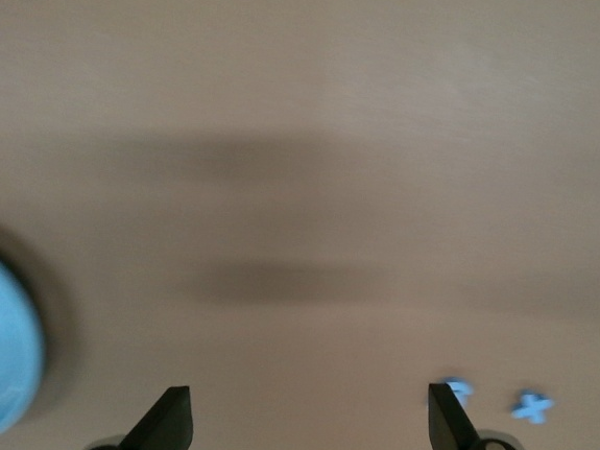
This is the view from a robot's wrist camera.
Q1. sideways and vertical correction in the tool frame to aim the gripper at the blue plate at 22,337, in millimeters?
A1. left: 234 / down: 30

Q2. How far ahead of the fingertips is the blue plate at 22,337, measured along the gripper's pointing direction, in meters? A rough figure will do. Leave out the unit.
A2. 0.15

